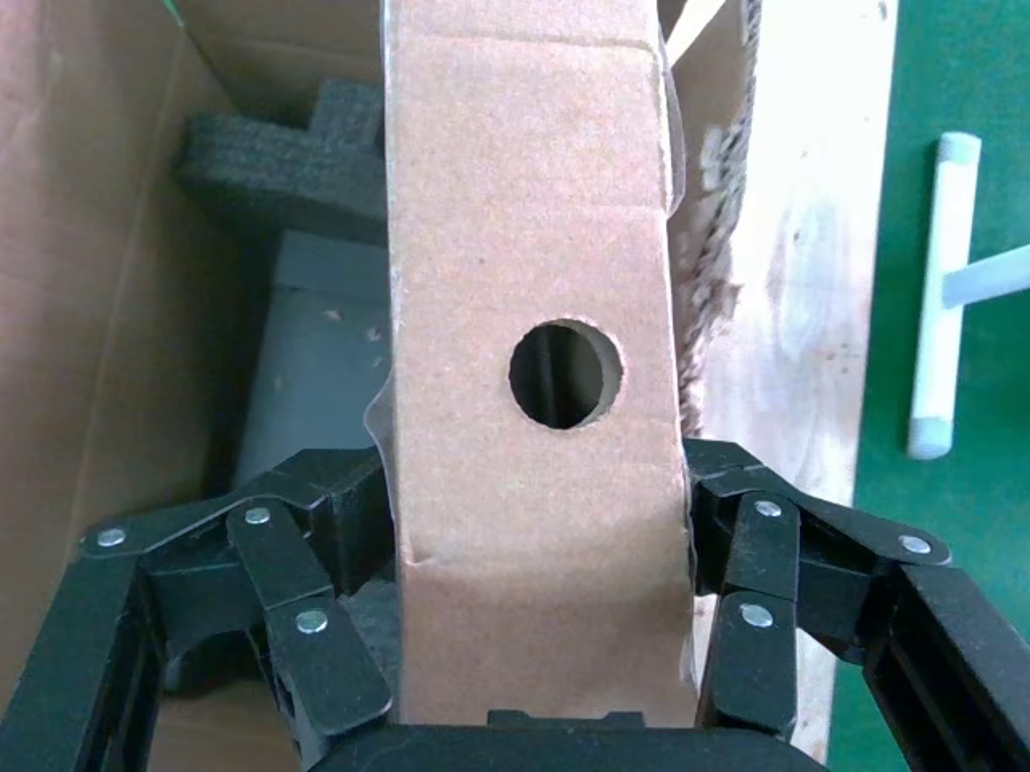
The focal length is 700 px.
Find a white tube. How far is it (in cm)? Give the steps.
Location: (956, 151)
Edge pixels: (928, 458), (960, 133)
Size in pixels = sqrt((960 - 928)^2 + (458 - 133)^2) = 327 px
True size ≈ 51.4 cm
Depth = focal length * true size / size in pixels = 700 * 51.4 / 327 = 110.0 cm
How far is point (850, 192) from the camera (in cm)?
107.4
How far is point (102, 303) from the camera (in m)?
0.39
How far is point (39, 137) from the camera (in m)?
0.32
